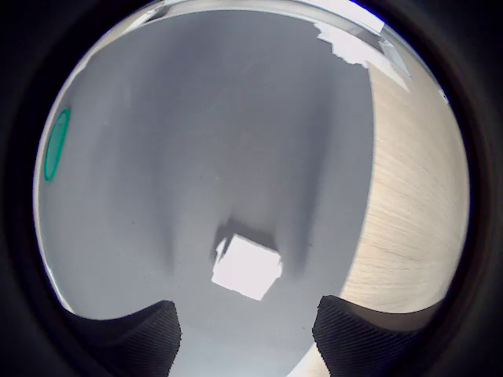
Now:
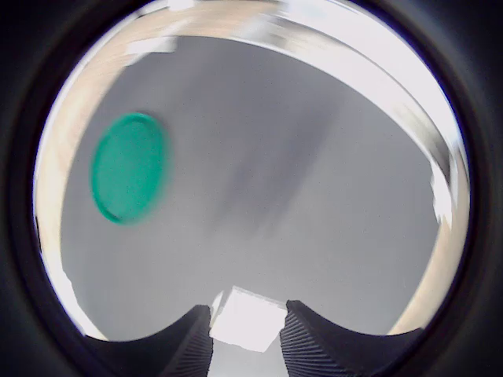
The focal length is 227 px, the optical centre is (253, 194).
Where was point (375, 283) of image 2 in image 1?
[216, 143]
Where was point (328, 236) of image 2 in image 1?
[132, 108]
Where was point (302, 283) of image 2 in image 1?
[115, 164]
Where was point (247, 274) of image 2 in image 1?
[84, 172]
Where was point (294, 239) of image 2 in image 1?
[107, 125]
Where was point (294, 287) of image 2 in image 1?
[110, 171]
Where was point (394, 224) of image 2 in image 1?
[224, 66]
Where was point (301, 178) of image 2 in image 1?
[115, 83]
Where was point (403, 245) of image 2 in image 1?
[258, 84]
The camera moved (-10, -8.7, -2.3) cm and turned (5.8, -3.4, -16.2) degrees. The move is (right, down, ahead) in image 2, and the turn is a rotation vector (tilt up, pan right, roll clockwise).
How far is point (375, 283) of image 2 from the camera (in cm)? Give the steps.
Match in image 1: (216, 143)
Lens distortion: too large to triangulate
Depth ~ 13.0 cm
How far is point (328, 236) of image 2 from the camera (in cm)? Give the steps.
Match in image 1: (132, 108)
Lens distortion: too large to triangulate
Depth ~ 13.5 cm
